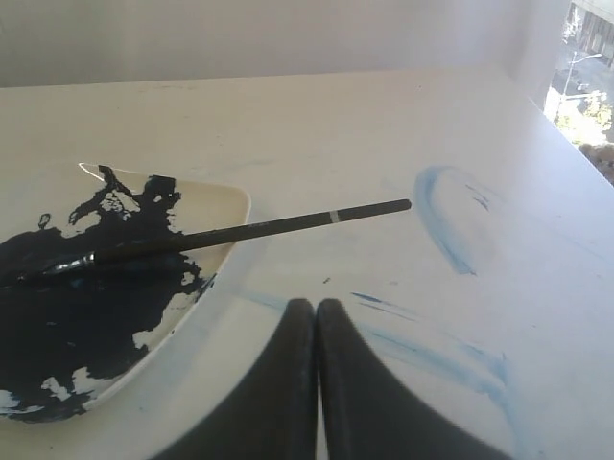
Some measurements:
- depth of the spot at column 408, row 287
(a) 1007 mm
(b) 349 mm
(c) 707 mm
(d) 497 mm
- (b)
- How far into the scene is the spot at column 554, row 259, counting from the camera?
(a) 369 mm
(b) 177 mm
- (a)
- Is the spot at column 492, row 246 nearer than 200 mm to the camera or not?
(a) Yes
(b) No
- (b)
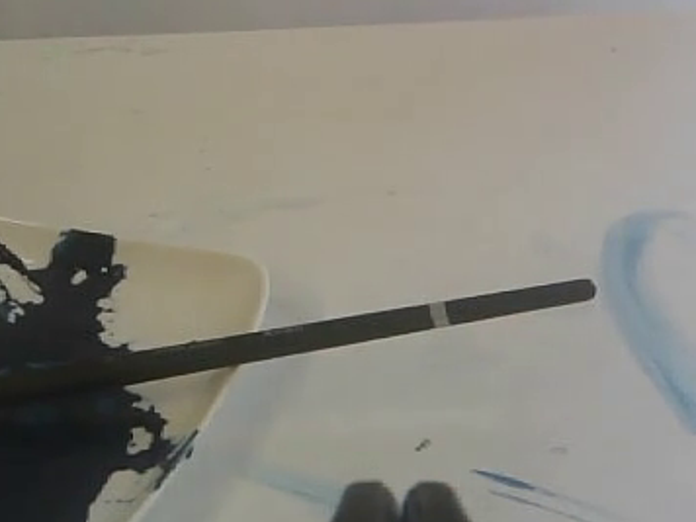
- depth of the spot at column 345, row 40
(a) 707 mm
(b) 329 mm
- (a)
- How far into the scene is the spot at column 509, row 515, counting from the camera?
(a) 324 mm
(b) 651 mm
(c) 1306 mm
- (a)
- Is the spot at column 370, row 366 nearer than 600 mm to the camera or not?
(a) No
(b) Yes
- (b)
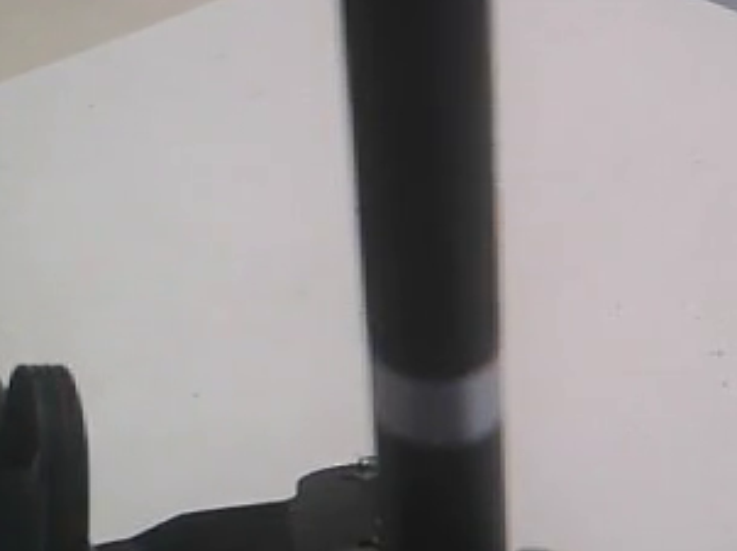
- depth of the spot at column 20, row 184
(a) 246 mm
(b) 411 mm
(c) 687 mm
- (c)
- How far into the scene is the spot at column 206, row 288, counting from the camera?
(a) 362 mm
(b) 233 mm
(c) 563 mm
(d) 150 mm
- (c)
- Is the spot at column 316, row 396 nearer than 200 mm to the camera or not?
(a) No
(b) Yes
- (a)
